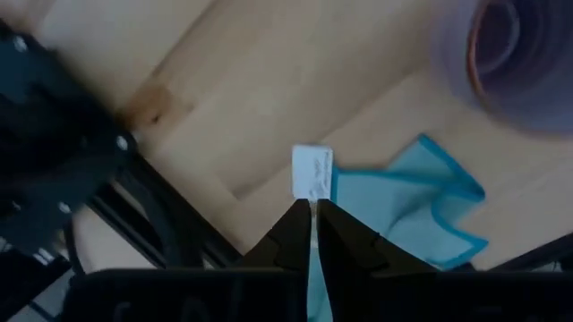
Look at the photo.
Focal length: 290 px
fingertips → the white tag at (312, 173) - 15.2 cm
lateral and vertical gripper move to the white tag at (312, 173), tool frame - right 1.0 cm, down 4.1 cm
